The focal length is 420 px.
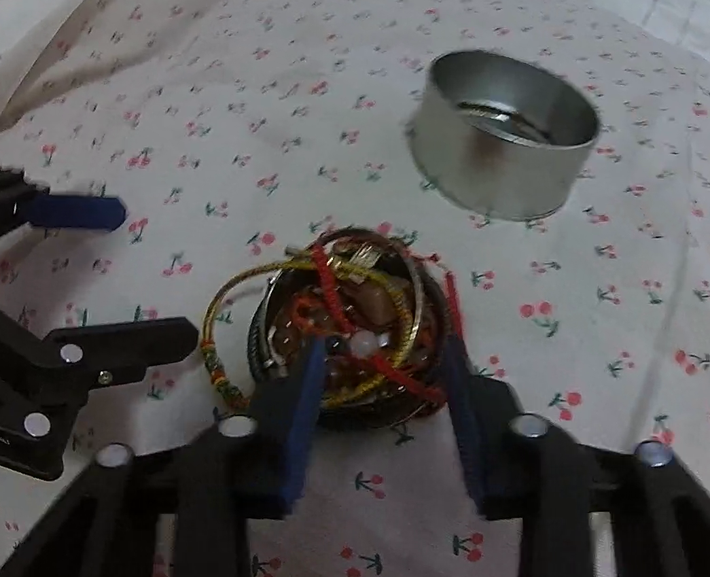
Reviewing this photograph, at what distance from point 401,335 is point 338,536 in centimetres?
7.4

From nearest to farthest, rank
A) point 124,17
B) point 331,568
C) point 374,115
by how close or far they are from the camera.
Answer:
point 331,568
point 374,115
point 124,17

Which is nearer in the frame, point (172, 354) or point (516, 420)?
point (516, 420)

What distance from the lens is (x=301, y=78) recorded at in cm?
27.7

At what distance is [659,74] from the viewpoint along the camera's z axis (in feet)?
0.92

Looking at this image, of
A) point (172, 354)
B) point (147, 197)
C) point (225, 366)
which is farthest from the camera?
point (147, 197)

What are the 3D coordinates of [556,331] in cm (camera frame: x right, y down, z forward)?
(8.6, 2.0, 16.5)

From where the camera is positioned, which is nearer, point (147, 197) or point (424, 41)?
point (147, 197)

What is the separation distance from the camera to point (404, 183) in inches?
8.55

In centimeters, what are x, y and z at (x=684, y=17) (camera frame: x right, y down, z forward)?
(45.8, -36.7, 34.9)

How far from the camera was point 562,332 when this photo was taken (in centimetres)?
16.5

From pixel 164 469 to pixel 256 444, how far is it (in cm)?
2.0

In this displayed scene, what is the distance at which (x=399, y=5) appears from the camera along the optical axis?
33.4cm

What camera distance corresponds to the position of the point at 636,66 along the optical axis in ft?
0.95

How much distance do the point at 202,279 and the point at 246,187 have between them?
0.06 m

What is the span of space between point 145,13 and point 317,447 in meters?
0.41

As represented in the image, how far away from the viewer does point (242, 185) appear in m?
0.22

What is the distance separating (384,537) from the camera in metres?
0.12

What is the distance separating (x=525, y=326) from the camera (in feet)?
0.55

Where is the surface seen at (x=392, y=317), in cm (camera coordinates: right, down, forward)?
(1.3, 1.0, 15.0)

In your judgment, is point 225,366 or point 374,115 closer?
point 225,366

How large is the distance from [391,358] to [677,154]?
258 mm

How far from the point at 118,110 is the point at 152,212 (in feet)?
0.48
